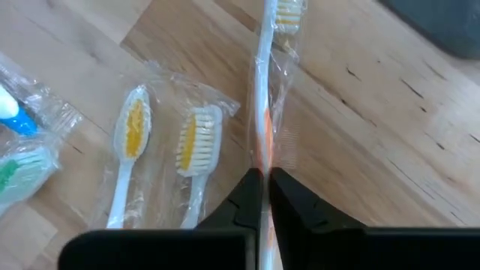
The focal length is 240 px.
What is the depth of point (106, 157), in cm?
11.5
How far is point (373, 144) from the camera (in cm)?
11.5
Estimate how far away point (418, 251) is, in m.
0.036
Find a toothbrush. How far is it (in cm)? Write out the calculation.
Position in the image: (200, 135)
Opposite edges: (176, 163), (214, 169)
Size in pixels = √((214 − 176)² + (169 − 163)²) = 38 px
Real size ≈ 1.8 cm
Distance from the camera = focal length × real size ÷ size in pixels = 240 × 1.8 ÷ 38 = 11.4 cm
